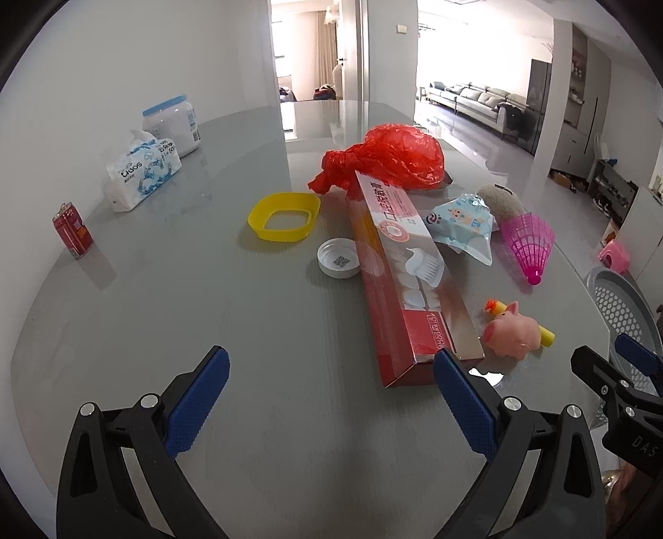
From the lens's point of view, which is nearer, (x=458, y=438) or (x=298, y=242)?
(x=458, y=438)

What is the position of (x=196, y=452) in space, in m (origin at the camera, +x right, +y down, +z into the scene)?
(-0.089, 0.115, 0.119)

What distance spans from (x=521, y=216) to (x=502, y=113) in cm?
460.0

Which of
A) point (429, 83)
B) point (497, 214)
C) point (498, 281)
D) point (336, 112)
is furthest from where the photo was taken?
point (429, 83)

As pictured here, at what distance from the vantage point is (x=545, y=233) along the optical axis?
0.653ft

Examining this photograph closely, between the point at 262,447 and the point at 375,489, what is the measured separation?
0.239ft

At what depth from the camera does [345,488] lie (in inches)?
4.29

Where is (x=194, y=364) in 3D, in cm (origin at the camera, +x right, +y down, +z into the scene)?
(-10.4, 6.6, 16.4)

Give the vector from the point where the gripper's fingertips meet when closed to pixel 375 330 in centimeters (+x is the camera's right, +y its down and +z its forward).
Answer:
(2.9, 0.0, 3.2)

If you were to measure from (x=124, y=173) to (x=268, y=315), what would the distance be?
0.386 meters

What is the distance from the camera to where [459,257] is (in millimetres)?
230

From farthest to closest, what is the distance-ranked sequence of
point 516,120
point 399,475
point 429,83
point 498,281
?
point 429,83
point 516,120
point 498,281
point 399,475

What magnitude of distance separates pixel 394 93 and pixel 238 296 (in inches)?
92.03

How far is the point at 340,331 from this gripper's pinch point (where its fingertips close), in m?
0.053

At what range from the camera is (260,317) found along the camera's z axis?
0.193m

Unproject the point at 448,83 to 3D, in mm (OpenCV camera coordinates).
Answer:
(2971, -4942, 4584)

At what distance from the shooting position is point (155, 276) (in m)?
0.229

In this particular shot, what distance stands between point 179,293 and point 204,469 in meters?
0.159

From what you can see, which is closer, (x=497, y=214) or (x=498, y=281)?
(x=498, y=281)

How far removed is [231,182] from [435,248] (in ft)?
1.061

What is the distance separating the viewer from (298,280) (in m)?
0.217

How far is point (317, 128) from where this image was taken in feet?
1.811

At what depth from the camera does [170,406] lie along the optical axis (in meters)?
0.062

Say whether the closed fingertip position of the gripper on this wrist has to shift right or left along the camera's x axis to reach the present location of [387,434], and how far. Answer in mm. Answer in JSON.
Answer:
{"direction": "right", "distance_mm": 34}

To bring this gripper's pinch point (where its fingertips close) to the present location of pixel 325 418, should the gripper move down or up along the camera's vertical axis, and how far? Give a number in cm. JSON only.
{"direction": "down", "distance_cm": 5.3}

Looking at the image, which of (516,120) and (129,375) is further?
(516,120)

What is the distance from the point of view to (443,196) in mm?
309
